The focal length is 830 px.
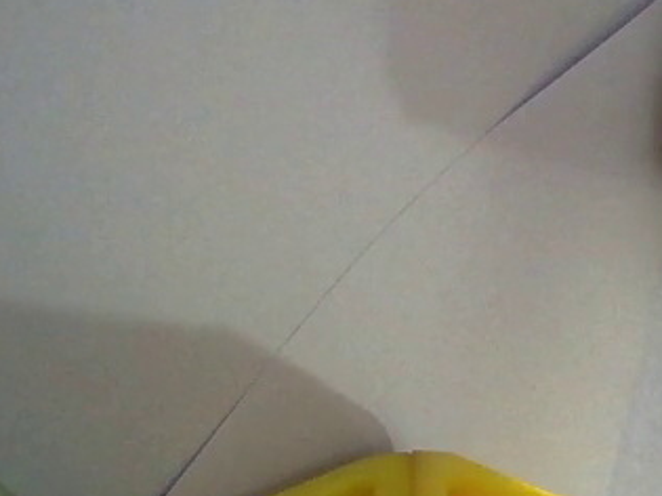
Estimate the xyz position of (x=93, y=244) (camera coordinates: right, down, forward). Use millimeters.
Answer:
(-20, 0, 72)

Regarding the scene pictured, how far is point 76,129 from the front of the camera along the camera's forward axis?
69 mm

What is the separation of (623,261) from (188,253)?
0.060 meters

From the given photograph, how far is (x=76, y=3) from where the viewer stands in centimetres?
6.6

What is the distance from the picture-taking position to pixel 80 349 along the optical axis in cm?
7.3

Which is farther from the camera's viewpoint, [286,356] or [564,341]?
[564,341]

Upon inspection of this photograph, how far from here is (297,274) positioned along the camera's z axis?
82 mm

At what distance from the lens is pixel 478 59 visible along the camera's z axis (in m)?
0.089

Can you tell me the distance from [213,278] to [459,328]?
0.102ft

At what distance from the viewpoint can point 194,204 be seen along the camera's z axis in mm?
75

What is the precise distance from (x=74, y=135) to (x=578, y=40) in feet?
0.196

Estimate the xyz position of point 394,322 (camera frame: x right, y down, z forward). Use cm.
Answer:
(0.7, 0.8, 9.0)

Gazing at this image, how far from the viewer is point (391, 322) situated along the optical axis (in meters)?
0.089

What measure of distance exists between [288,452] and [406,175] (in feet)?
0.101

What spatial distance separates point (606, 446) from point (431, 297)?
4.0cm

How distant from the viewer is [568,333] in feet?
0.341

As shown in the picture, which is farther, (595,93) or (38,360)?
(595,93)

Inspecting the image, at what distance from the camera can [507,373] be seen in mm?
100

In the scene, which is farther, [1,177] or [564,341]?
[564,341]

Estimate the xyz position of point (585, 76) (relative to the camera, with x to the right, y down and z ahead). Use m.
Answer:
(0.031, -0.021, 0.097)
